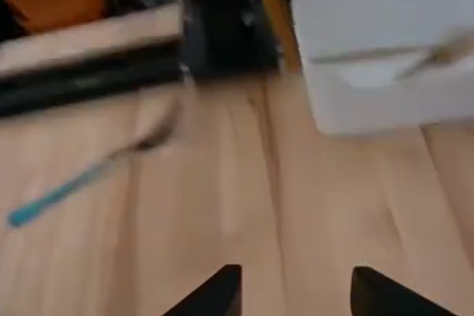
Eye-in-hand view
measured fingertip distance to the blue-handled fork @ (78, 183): 0.391 metres.
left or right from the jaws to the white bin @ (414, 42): Right.
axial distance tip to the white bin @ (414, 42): 0.379 metres.
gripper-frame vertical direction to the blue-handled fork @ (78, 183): Down.
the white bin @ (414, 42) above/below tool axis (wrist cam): Up: 0.063 metres.
